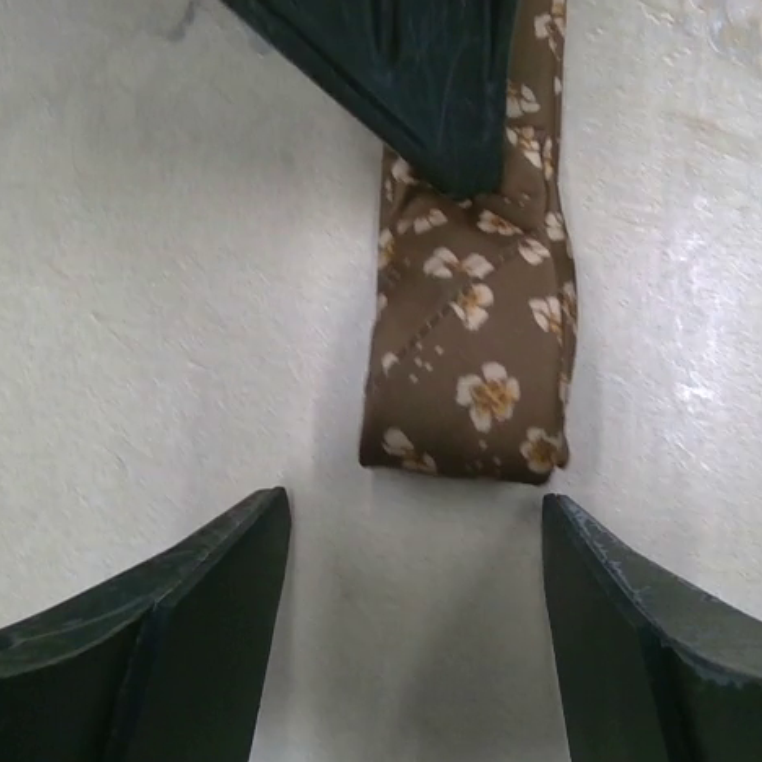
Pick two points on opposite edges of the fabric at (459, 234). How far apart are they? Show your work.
Actual size ≈ 3.9 cm
Opposite edges: (381, 228), (567, 243)
Apparent size = √((567 − 381)² + (243 − 228)²) = 187 px
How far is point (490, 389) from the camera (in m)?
0.121
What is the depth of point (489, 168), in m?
0.138
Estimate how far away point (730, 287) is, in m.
0.160
